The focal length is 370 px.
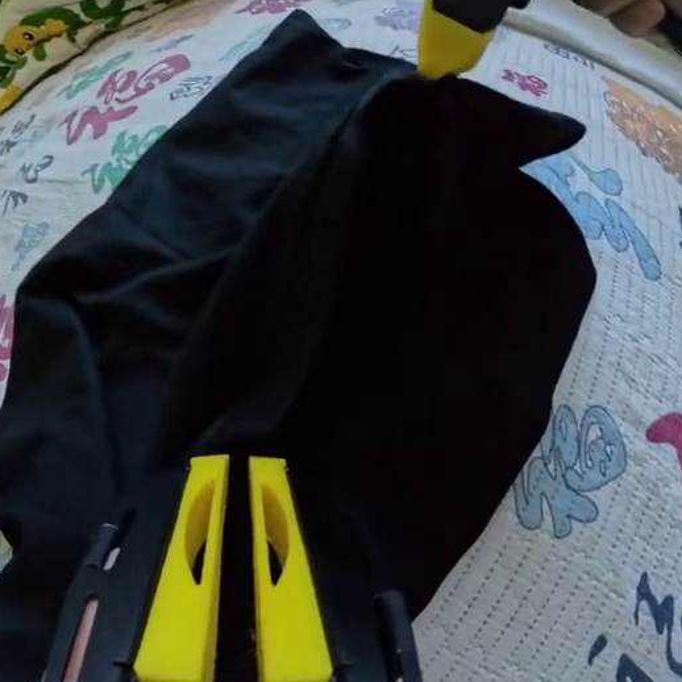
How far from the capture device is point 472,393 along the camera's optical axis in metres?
0.213

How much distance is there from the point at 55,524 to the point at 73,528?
0.62 inches

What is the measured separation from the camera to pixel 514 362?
0.221 meters

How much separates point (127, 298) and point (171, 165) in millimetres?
139

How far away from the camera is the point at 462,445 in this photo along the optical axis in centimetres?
20.5

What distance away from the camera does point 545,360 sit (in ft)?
0.725

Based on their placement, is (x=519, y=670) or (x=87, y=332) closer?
(x=519, y=670)

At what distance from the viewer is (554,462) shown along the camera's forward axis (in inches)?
7.82

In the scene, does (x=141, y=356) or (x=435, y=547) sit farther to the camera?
(x=141, y=356)

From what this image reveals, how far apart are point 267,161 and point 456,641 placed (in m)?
0.355

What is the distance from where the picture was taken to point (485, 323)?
0.749 ft

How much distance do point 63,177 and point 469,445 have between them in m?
0.542

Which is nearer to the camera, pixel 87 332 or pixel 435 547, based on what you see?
pixel 435 547

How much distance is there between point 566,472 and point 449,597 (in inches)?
3.94

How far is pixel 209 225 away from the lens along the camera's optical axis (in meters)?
0.268

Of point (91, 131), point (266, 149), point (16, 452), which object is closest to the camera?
point (16, 452)

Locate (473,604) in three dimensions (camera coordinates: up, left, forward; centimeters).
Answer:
(-13.8, -8.5, 17.1)

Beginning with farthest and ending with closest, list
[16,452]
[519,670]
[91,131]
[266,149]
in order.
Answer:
[91,131]
[266,149]
[16,452]
[519,670]

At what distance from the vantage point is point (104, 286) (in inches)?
10.10

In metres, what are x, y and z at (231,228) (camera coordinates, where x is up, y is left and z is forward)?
(0.084, 0.075, 0.262)

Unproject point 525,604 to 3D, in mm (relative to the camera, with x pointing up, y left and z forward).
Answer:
(-137, -118, 168)

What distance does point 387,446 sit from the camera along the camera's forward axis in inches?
7.88

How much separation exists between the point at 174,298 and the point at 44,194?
0.351m
